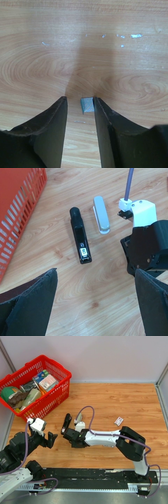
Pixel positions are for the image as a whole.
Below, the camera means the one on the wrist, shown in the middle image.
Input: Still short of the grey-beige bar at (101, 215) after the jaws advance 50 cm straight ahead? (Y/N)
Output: N
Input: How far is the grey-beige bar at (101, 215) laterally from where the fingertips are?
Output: right 1.2 cm
